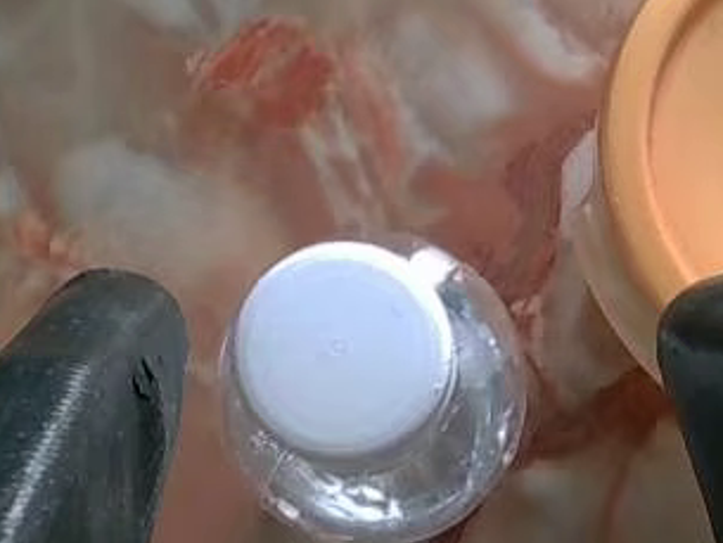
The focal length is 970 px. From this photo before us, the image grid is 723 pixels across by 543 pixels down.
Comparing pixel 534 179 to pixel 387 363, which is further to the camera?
pixel 534 179

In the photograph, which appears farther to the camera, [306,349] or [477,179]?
[477,179]

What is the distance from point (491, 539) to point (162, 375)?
0.513 ft

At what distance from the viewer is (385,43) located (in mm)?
266

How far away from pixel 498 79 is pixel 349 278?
157 millimetres

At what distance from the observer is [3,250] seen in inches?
10.42

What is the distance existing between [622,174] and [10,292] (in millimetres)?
165

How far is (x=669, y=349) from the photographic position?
0.334 ft

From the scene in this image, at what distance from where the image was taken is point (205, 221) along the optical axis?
25.9 cm

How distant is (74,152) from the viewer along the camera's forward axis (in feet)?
0.883

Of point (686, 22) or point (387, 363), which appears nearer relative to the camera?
point (387, 363)

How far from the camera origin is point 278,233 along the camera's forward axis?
0.255 metres

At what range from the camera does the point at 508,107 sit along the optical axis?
25.9cm

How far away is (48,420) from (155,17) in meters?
0.227

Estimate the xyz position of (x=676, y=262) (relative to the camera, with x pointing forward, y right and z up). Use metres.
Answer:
(0.186, 0.061, 0.002)

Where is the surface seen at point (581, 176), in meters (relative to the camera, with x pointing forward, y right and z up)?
(0.254, 0.058, 0.025)

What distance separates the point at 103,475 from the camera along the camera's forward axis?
2.79 inches
